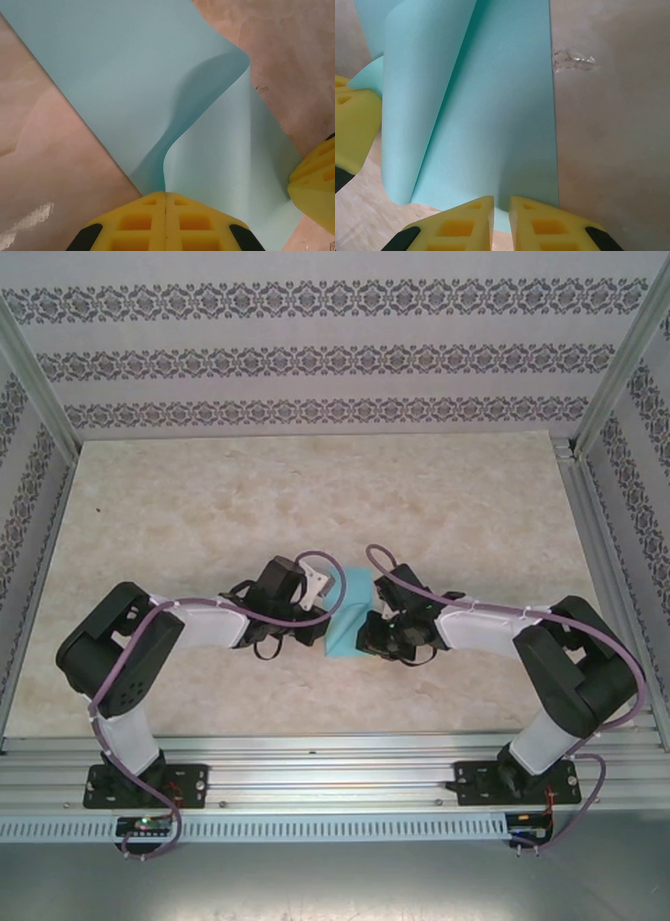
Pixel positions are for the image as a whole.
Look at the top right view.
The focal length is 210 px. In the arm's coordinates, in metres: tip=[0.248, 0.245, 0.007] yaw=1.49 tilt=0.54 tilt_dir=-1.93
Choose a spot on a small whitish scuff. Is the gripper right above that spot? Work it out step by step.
Small whitish scuff: at (573, 60)
Spot straight below the gripper: (504, 204)
Error right in the image ≈ 0.024 m
Error up in the image ≈ 0.063 m
Image right, in the arm's axes = (cos(yaw), sin(yaw)) = (cos(1.49), sin(1.49)) = (0.081, 0.997)
Image up, in the arm's axes = (-sin(yaw), cos(yaw)) = (-0.997, 0.081)
Move = error right × image right + error up × image up = 0.024 × (0.081, 0.997) + 0.063 × (-0.997, 0.081) = (-0.061, 0.029) m
Target = tip + move = (0.248, 0.245) + (-0.061, 0.029) = (0.187, 0.274) m
Distance to move = √((-0.061)² + 0.029²) = 0.068 m
Lined up (within 0.02 m)? 0.068 ≥ 0.02, so no
